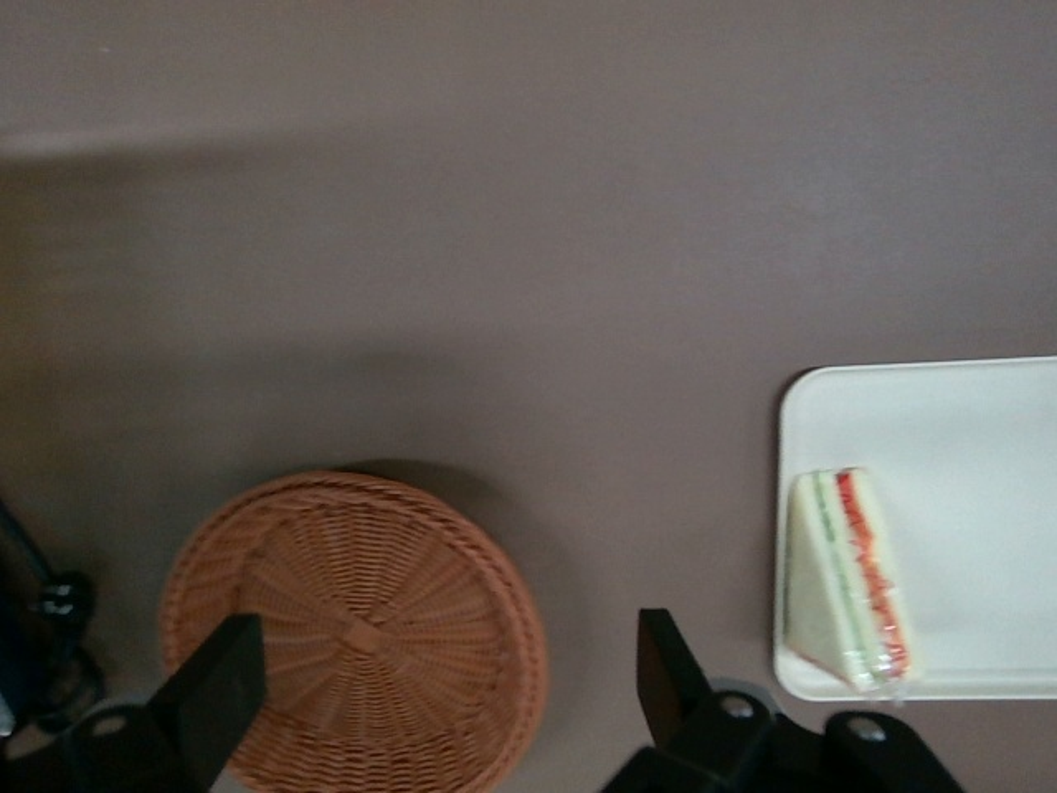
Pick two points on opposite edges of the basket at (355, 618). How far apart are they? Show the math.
True size ≈ 28.5 cm
Opposite edges: (161, 631), (542, 631)
Size in the image = 542 - 161 = 381 px
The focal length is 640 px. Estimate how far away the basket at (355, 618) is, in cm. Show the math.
Depth = focal length * true size / size in the image = 640 * 28.5 / 381 = 47.9 cm
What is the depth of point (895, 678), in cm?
39.4
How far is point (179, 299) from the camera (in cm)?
48.1
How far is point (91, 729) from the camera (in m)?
0.099
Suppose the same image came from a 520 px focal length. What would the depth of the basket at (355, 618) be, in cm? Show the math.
Depth = focal length * true size / size in the image = 520 * 28.5 / 381 = 38.9 cm
